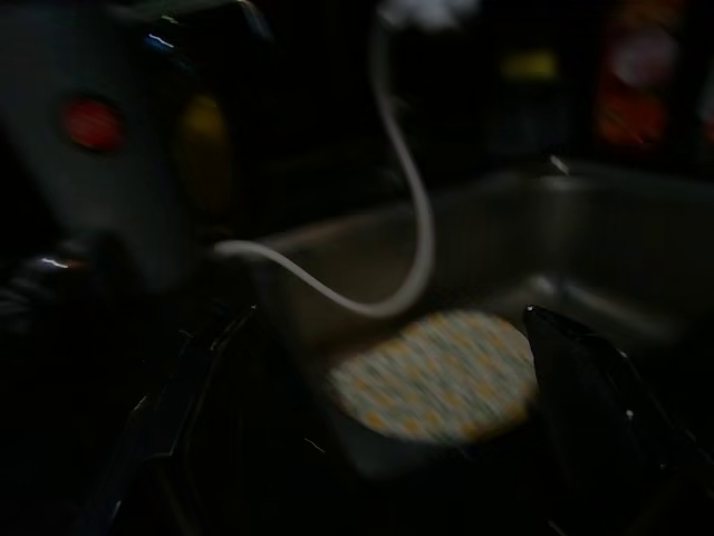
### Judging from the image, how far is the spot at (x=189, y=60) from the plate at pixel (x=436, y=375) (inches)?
roughly 18.5 inches

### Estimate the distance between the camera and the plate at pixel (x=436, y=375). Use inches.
roughly 21.8 inches

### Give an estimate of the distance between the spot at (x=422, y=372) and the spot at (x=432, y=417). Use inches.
roughly 2.7 inches

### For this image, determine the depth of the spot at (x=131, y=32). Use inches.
roughly 13.6 inches

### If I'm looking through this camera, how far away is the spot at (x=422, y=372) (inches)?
roughly 22.1 inches

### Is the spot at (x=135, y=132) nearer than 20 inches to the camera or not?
yes

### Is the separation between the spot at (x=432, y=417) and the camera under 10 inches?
no

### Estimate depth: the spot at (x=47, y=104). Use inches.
roughly 12.3 inches

